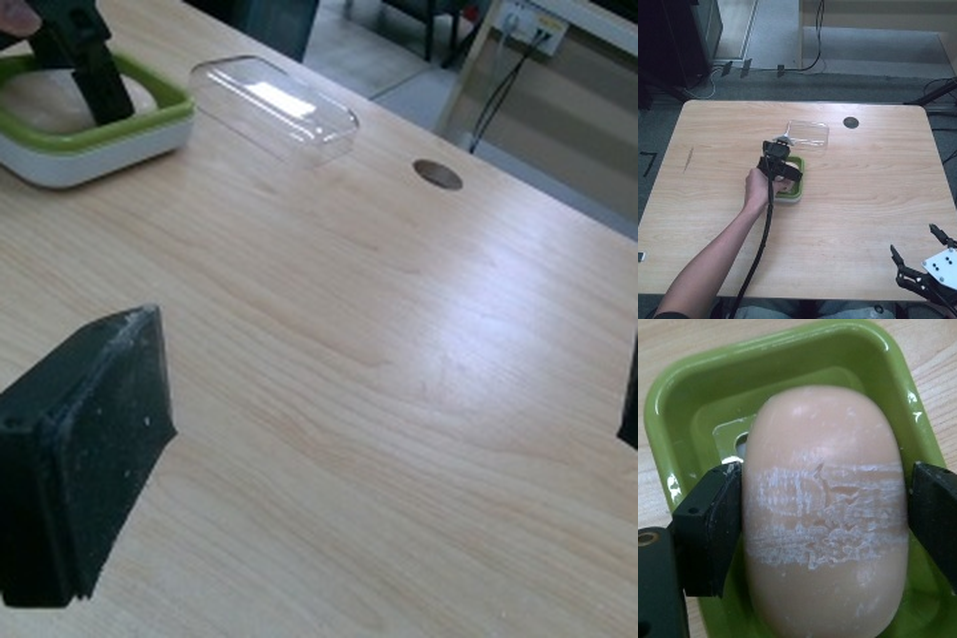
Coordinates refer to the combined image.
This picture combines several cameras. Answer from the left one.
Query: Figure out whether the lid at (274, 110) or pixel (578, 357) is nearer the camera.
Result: Pixel (578, 357)
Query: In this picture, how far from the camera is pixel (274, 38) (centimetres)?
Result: 190.7 cm
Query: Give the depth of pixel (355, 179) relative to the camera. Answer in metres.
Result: 0.461 m
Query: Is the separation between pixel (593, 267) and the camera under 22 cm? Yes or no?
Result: No
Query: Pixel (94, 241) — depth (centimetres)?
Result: 32.1 cm
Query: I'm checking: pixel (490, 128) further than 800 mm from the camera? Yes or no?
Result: Yes
